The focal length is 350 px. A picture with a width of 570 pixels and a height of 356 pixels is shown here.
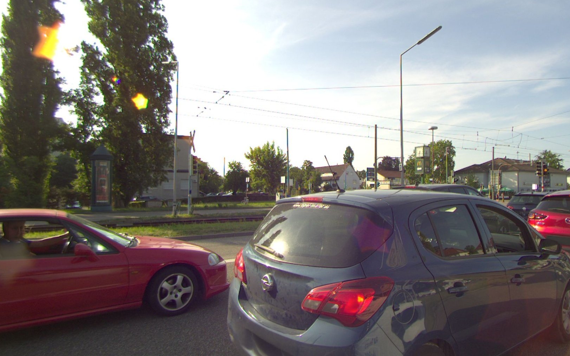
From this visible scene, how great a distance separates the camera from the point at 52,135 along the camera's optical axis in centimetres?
3521

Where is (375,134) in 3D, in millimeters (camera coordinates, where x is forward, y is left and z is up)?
(43535, -11506, 5333)

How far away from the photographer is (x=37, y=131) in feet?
120

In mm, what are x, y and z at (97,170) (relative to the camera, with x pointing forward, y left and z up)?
(28261, 14888, 539)

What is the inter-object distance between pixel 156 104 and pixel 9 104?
524 inches

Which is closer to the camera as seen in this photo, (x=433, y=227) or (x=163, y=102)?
(x=433, y=227)

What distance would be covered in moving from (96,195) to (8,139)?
14.6 metres

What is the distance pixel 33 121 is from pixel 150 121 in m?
10.8

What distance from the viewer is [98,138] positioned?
112ft

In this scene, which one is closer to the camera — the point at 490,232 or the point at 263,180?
the point at 490,232

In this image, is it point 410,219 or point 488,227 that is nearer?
point 410,219

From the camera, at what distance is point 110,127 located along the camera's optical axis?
37.1 m

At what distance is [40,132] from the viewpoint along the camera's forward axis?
35954 millimetres

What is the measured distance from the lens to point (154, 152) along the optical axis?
36.8m

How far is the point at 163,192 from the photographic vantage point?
202 ft

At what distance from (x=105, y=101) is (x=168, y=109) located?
19.8 ft

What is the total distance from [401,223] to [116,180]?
125 feet

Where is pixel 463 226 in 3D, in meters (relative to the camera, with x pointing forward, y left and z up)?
(2.66, -1.41, -0.37)

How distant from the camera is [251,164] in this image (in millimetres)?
63333

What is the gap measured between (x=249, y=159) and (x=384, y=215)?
200 feet

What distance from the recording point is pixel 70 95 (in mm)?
32662

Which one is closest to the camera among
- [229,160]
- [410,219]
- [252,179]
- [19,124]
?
[410,219]

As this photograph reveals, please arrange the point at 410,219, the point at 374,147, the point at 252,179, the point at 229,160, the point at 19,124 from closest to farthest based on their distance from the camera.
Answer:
the point at 410,219 → the point at 19,124 → the point at 374,147 → the point at 229,160 → the point at 252,179
